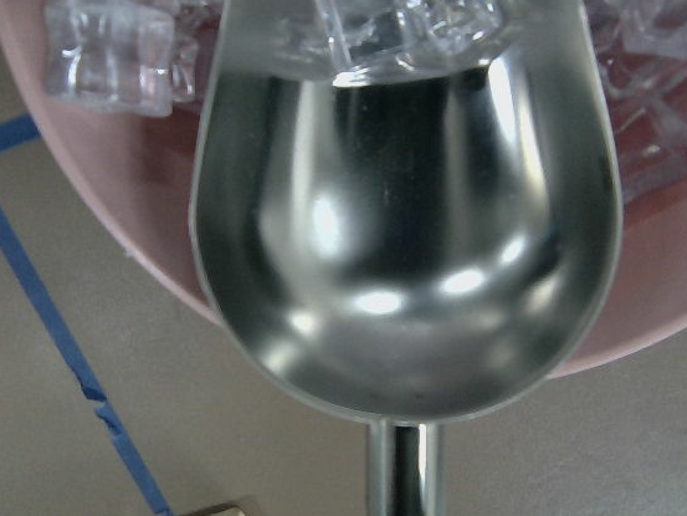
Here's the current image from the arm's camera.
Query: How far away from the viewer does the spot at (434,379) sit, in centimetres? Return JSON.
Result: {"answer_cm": 13}
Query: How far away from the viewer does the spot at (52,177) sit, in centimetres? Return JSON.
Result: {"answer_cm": 24}
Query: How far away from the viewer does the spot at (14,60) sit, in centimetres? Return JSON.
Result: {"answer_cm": 14}
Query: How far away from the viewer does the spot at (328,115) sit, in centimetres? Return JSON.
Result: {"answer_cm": 14}
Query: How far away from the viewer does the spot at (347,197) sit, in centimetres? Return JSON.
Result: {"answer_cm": 14}
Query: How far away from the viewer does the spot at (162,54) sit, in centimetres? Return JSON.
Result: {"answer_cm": 15}
